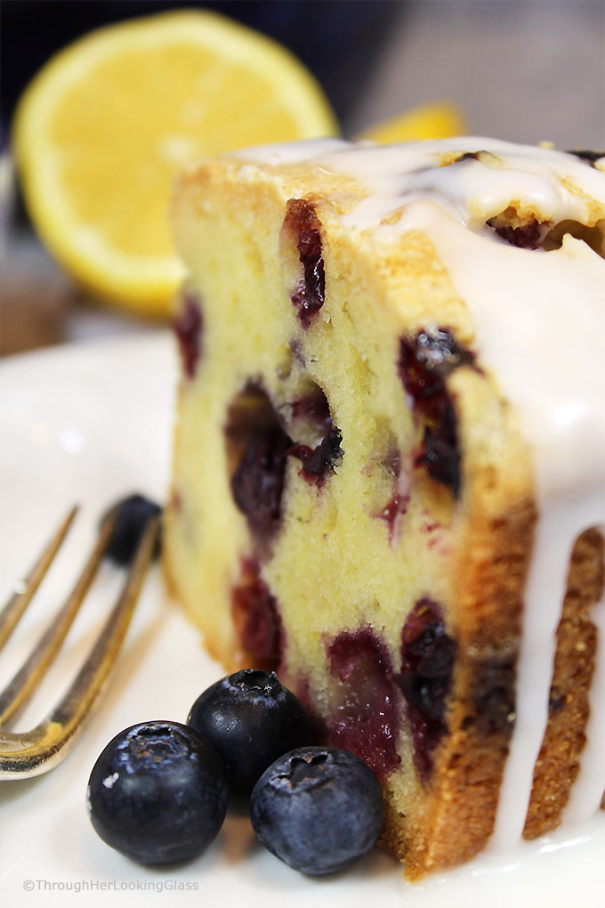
Identify the one closer to the camera: the fresh blueberry at (157, 792) or the cut lemon at (146, 138). Tell me briefly.

I'd say the fresh blueberry.

Judging by the image, how wide do you think the cut lemon at (146, 138) is? No need to be exact. Tell me briefly.

Best guess: 6 cm.

